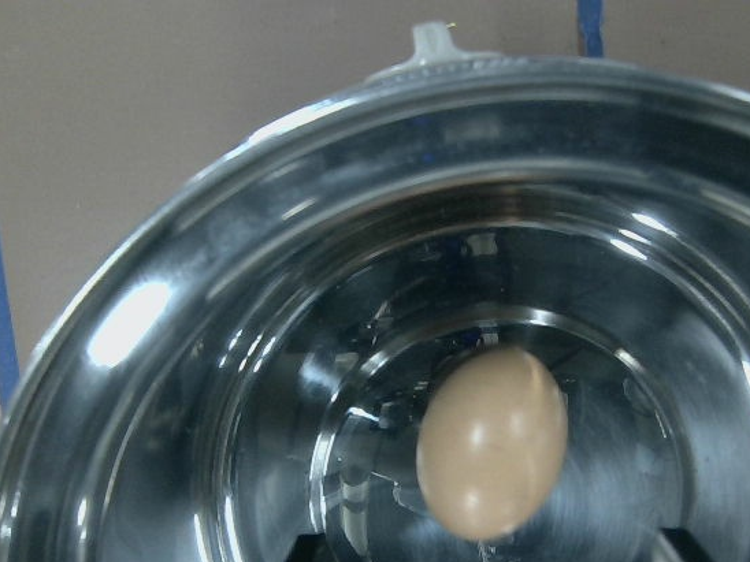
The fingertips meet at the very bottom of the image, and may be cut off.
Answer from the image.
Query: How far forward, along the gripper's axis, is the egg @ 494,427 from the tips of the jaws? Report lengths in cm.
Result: 3.8 cm
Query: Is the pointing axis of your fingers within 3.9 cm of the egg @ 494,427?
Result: yes
